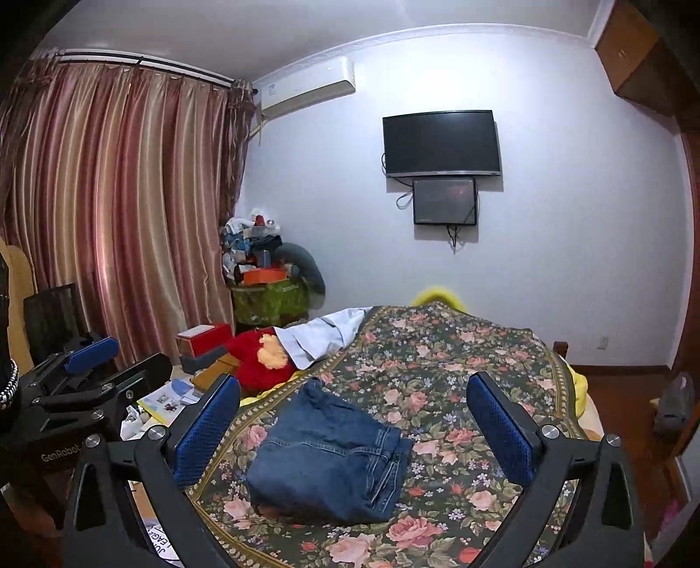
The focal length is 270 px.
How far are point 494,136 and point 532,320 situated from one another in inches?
47.20

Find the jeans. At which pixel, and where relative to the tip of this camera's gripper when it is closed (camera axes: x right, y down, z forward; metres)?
[330, 455], offset (-0.037, 0.220, 0.248)

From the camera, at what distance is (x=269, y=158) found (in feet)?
6.773

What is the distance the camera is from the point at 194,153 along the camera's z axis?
1619mm

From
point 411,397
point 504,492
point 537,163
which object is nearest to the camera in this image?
point 504,492

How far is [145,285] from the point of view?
1.348 m

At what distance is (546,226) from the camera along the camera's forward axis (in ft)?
4.327

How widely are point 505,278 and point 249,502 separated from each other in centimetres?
171.3

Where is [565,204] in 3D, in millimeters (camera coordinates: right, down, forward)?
(1324, -567, 1223)

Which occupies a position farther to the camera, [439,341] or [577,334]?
[577,334]

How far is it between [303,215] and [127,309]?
1477 mm

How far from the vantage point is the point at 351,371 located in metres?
0.750

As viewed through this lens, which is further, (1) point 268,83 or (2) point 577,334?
(1) point 268,83

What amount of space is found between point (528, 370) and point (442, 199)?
1.201 metres

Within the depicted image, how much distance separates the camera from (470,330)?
0.918m

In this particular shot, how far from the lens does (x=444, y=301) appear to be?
1.737 m

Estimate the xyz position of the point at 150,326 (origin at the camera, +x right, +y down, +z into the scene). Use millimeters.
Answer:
(-1307, 203, 1373)

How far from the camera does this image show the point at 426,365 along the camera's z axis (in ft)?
2.568
